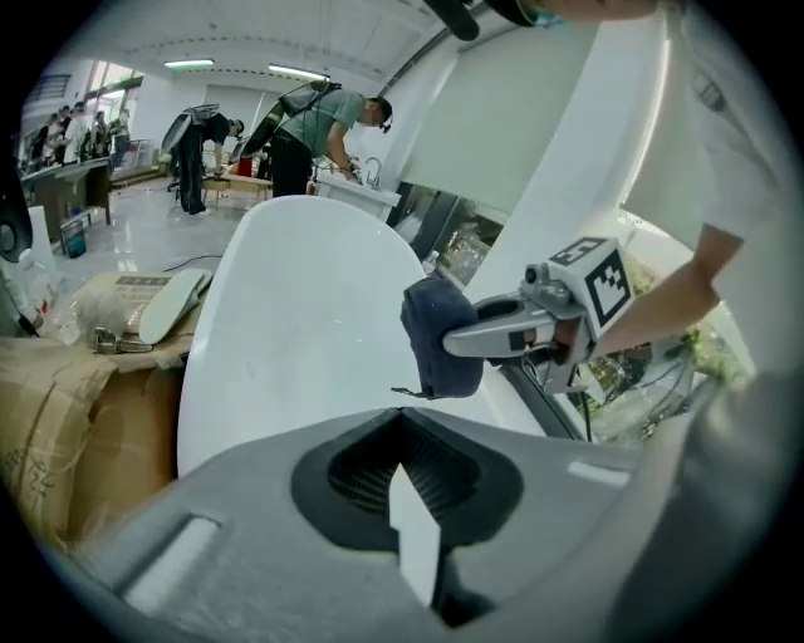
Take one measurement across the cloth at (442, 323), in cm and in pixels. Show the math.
Actual span: about 12.7 cm
Edge pixels: (437, 398), (446, 281)
Span in the image = sqrt((446 - 437)^2 + (398 - 281)^2) = 117 px
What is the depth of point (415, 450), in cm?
8.8
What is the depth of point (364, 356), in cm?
85.3
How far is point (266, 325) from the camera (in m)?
0.633
